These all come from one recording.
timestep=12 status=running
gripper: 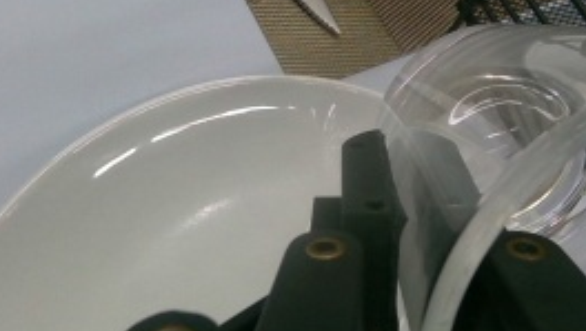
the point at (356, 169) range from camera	9 centimetres
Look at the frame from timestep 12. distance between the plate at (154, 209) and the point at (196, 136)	3 centimetres
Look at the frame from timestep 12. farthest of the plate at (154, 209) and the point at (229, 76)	the point at (229, 76)
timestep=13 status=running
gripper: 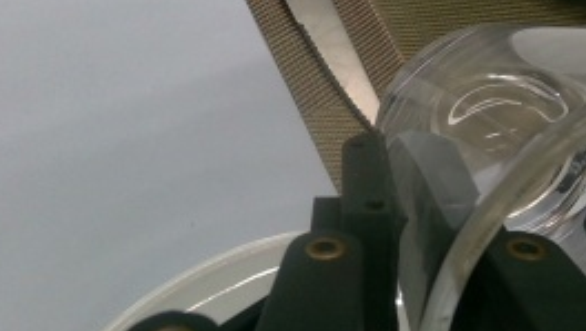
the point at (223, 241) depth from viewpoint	18 centimetres
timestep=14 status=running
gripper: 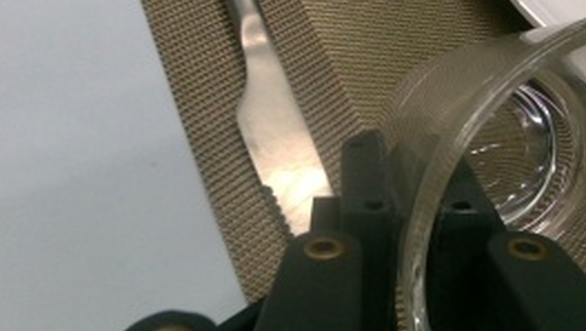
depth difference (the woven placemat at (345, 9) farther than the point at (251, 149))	3 centimetres
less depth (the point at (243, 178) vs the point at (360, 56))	the point at (243, 178)
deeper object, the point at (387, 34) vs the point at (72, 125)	the point at (387, 34)
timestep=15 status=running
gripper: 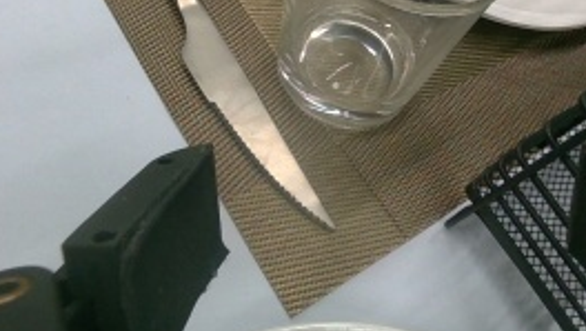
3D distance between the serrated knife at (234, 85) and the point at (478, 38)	14 centimetres
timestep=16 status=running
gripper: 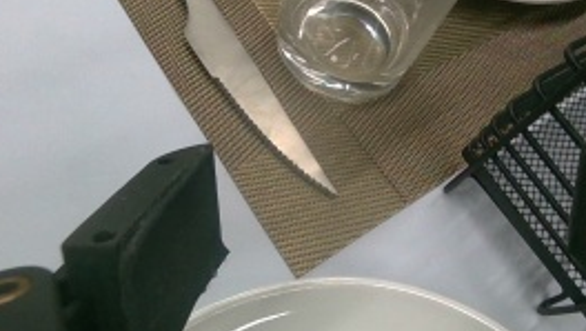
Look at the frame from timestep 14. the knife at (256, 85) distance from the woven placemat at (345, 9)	5 centimetres
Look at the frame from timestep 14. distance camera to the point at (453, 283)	8 centimetres
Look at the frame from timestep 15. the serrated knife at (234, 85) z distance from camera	21 centimetres
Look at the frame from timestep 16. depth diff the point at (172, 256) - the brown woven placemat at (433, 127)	-14 centimetres
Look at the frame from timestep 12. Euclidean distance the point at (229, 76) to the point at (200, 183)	5 centimetres
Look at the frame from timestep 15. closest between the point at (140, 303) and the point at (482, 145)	the point at (140, 303)
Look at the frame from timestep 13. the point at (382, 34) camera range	22 centimetres
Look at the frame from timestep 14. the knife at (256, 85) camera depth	16 centimetres
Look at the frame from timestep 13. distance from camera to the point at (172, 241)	17 centimetres
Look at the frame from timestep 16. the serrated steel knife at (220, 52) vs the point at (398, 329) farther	the serrated steel knife at (220, 52)
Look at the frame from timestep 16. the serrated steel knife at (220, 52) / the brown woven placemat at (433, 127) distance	10 centimetres
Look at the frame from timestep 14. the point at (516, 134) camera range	17 centimetres
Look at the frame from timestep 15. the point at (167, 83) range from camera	21 centimetres
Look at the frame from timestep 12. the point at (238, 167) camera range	18 centimetres
